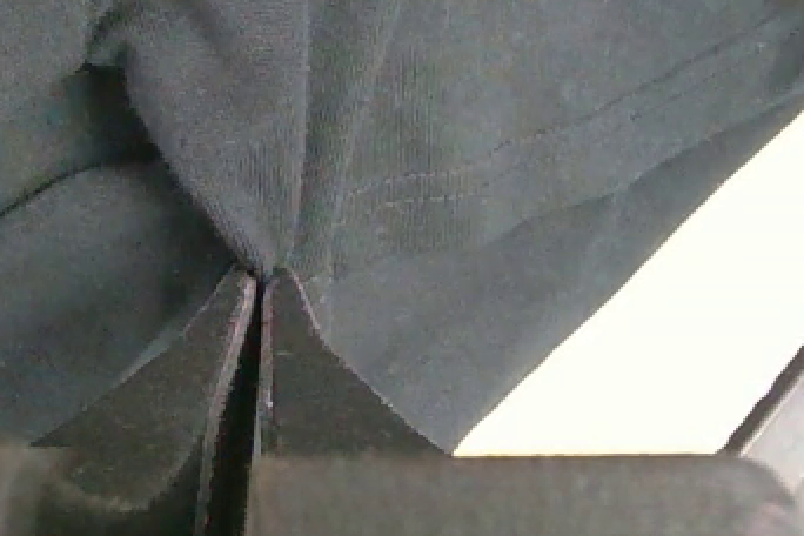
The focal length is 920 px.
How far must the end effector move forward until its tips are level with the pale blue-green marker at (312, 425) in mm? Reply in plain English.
I can't tell, because I don't see any pale blue-green marker.
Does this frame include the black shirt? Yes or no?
yes
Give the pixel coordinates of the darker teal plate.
I can't spot any darker teal plate.
